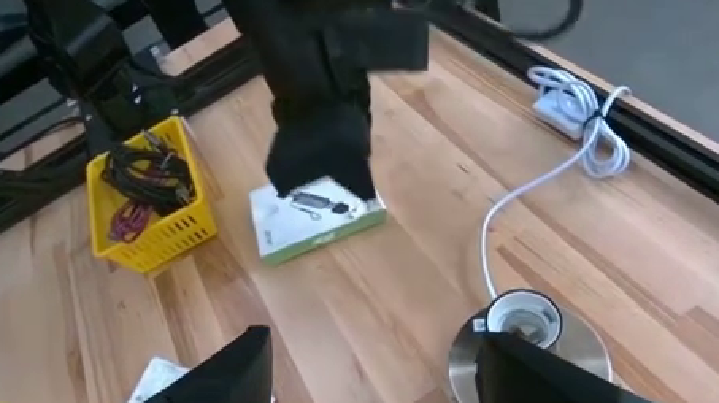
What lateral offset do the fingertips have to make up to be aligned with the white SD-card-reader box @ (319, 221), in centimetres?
Left: 2.3 centimetres
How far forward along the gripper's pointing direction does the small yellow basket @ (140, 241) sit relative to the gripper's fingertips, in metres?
0.354 metres
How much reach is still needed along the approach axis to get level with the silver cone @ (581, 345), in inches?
7.4 inches
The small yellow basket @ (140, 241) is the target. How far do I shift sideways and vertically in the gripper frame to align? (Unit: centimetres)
Left: 18.9 centimetres; down: 9.7 centimetres
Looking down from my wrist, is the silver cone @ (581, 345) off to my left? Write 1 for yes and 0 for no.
0
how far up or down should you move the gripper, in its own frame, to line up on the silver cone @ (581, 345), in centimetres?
Down: 10.9 centimetres
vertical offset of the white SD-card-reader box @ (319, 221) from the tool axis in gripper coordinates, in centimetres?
Down: 7.5 centimetres
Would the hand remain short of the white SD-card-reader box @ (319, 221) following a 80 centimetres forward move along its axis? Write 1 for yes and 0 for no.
0
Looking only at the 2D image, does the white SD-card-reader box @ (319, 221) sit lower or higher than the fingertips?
Higher
